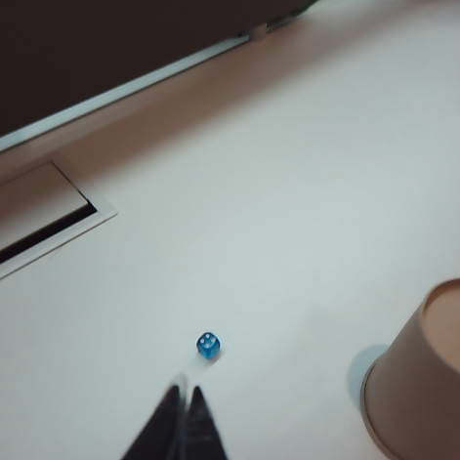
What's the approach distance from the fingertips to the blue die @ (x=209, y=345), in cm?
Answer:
~14.7 centimetres
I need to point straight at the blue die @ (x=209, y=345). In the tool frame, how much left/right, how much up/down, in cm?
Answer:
left 0.3 centimetres / down 12.5 centimetres
